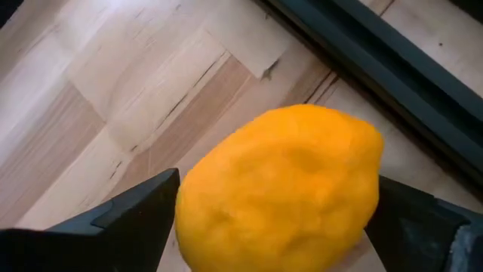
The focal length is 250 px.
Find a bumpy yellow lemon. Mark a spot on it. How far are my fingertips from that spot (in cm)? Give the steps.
Where the fingertips would meet: at (270, 178), depth ≈ 10.9 cm
Bumpy yellow lemon: at (279, 188), depth ≈ 6.9 cm
Ahead = object depth - fingertip depth = 6.9 - 10.9 = -4.0 cm
Right of the fingertips ≈ -0.1 cm
Down from the fingertips ≈ -0.4 cm
Total distance = sqrt(ahead^2 + right^2 + down^2) = sqrt((-4.0)^2 + (-0.1)^2 + (-0.4)^2) = 4.0 cm
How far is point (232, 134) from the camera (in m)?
0.081
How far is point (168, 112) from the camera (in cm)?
12.5
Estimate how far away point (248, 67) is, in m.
0.118
